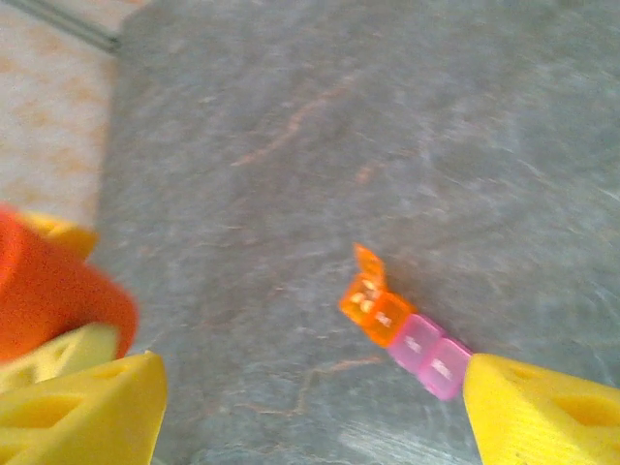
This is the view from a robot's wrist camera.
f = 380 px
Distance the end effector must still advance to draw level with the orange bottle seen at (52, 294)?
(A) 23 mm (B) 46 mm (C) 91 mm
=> (B) 46 mm
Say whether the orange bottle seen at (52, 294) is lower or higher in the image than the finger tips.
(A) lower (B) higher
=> (B) higher
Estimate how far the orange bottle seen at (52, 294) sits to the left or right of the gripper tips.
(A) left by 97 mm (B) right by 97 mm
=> (A) left by 97 mm
